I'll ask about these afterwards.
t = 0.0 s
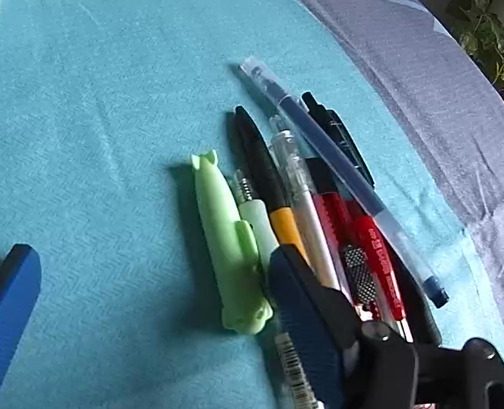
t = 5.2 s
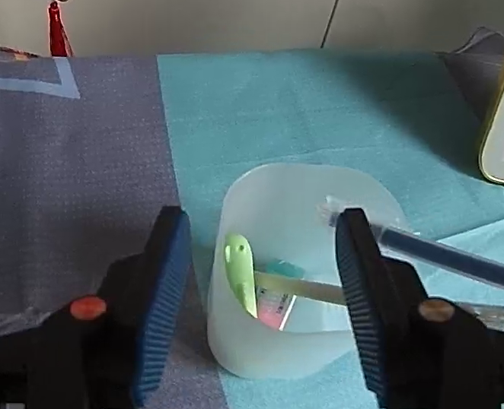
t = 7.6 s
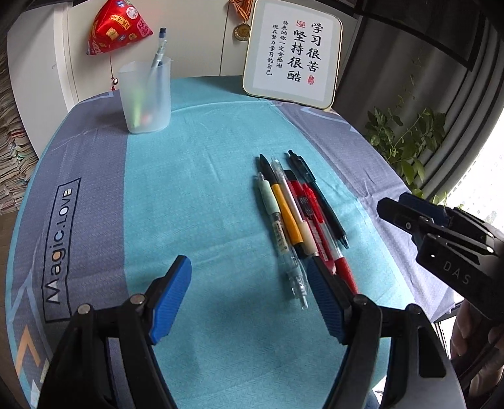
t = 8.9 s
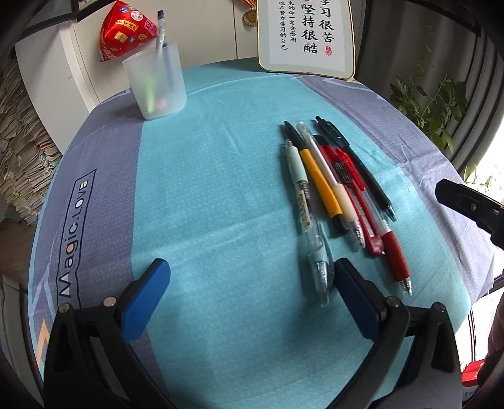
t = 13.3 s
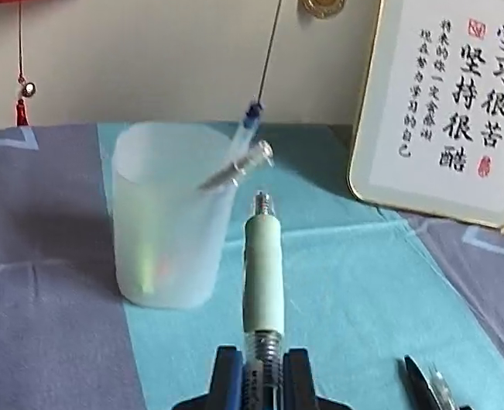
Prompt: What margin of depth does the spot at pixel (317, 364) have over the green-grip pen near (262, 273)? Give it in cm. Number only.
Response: 14.0

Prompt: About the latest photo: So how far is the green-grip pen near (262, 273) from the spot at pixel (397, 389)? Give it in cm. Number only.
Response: 18.5

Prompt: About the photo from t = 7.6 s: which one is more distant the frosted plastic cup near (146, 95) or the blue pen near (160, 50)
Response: frosted plastic cup

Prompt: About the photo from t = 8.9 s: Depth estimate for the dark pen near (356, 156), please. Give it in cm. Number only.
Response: 15.6

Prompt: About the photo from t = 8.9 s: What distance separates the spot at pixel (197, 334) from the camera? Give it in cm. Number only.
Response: 9.1

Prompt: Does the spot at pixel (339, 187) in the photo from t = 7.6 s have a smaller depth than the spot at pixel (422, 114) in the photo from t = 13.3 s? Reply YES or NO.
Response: YES

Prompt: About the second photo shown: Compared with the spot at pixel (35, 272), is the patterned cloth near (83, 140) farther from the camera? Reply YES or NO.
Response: YES

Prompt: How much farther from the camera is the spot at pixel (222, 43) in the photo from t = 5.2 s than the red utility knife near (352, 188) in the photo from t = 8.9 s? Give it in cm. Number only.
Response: 45.5

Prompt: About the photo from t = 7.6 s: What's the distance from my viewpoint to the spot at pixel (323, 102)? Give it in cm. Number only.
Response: 36.8

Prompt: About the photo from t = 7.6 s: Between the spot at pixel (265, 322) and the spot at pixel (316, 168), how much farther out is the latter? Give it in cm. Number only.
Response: 11.9

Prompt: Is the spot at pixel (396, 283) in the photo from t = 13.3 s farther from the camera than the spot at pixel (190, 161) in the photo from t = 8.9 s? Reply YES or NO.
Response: YES

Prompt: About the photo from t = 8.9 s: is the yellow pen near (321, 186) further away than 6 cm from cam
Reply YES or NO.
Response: YES

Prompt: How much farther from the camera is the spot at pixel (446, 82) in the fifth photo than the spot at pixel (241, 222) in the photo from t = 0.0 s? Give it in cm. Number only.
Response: 26.9

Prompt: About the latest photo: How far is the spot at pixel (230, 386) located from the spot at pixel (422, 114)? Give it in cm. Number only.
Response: 37.2

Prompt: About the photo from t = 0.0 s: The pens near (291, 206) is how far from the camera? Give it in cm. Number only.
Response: 14.9

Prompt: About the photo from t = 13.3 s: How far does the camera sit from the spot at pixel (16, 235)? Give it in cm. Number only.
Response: 31.8

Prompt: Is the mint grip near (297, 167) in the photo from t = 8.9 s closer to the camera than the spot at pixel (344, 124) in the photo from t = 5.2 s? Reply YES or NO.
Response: YES

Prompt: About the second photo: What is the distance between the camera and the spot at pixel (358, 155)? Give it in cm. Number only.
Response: 31.5

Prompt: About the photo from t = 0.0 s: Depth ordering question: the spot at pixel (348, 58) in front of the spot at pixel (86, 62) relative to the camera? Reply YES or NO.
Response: NO

